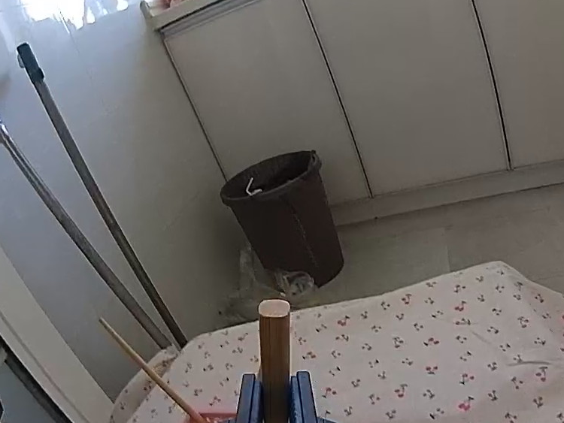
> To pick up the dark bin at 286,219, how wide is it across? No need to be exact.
about 212 millimeters
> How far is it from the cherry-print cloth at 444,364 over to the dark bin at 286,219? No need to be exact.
about 653 millimeters
